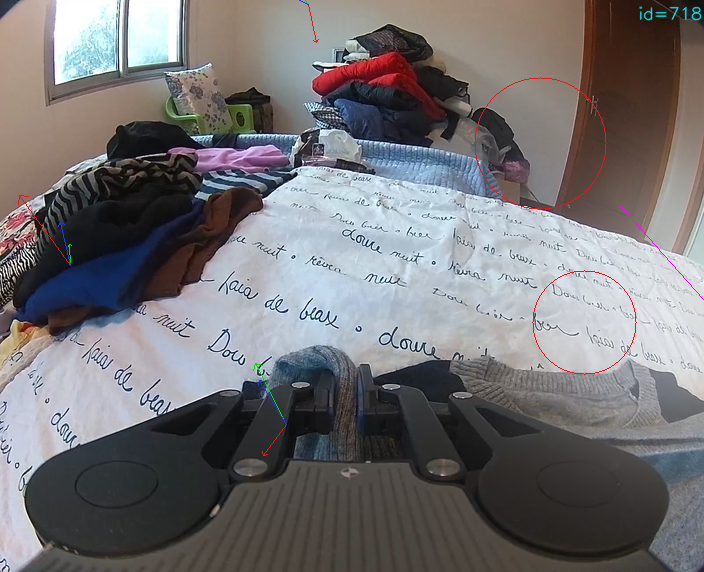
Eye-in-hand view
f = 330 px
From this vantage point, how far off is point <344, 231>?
~37.4 centimeters
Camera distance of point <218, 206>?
~37.7 centimeters
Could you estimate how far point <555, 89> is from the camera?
~157.1 centimeters
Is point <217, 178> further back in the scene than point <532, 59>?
no
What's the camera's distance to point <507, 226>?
~44.6 centimeters
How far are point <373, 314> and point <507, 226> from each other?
~30.6 centimeters
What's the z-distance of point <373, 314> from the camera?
~27.1 centimeters
